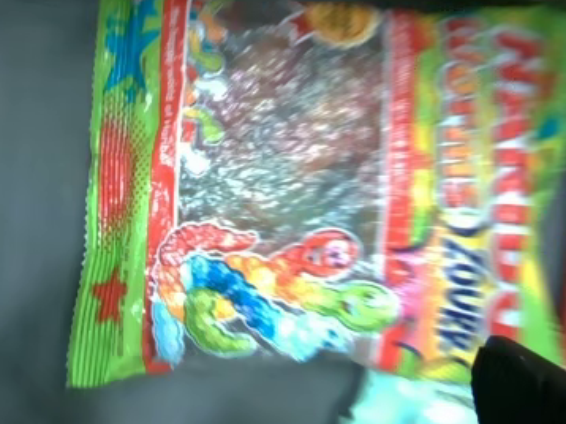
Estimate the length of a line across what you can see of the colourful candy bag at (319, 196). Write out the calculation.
Actual size ≈ 15.0 cm
Opposite edges: (93, 173), (536, 219)
Apparent size = √((536 − 93)² + (219 − 173)²) = 445 px
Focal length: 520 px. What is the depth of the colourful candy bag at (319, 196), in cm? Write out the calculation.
Distance = focal length × actual size ÷ apparent size = 520 × 15.0 ÷ 445 = 17.5 cm
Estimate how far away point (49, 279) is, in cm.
18.9
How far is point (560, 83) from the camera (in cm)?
18.8
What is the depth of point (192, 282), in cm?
16.1
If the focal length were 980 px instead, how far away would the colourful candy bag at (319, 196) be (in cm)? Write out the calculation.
Distance = focal length × actual size ÷ apparent size = 980 × 15.0 ÷ 445 = 33.0 cm
